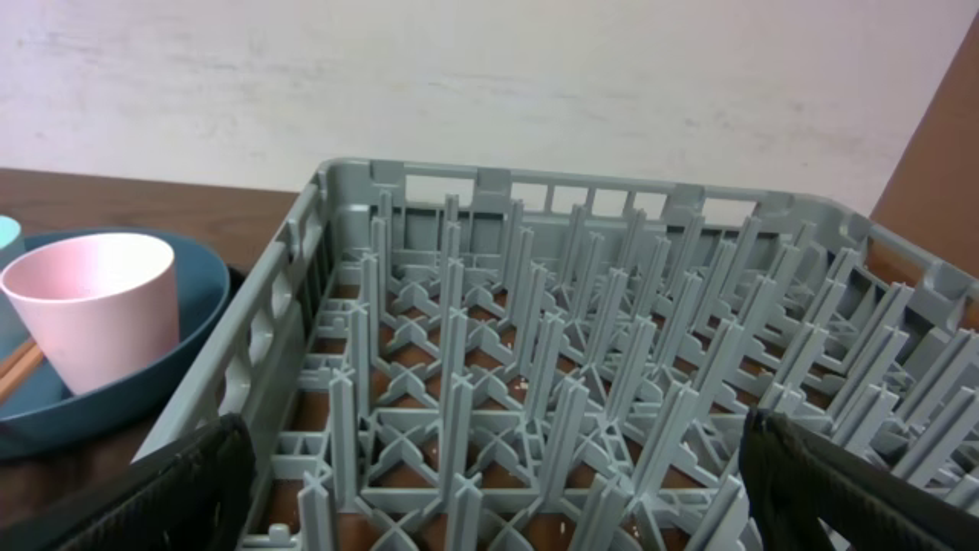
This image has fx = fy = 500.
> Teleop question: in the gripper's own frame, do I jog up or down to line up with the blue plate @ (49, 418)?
down
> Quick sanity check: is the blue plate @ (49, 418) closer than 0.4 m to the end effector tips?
yes
